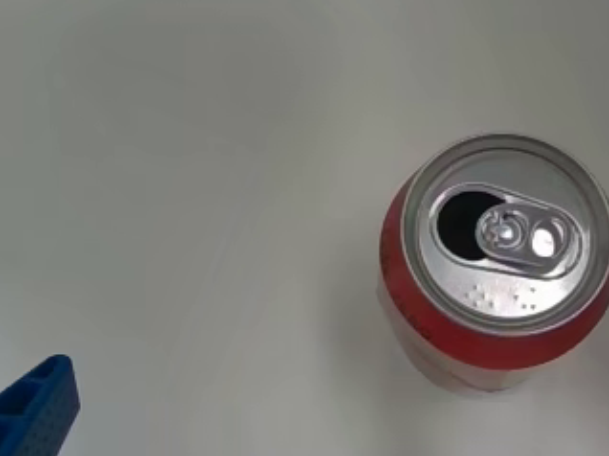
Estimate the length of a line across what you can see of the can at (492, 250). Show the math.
Real size ≈ 6.1 cm
Opposite edges: (437, 156), (556, 358)
Size in pixels = sqrt((556 - 437)^2 + (358 - 156)^2) = 234 px
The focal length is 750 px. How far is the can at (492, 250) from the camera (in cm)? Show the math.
Depth = focal length * real size / size in pixels = 750 * 6.1 / 234 = 19.6 cm
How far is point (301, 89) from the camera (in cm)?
35.0
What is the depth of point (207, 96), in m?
0.352
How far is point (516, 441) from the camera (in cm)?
28.6
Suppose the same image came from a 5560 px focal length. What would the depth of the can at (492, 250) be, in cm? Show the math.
Depth = focal length * real size / size in pixels = 5560 * 6.1 / 234 = 144.9 cm
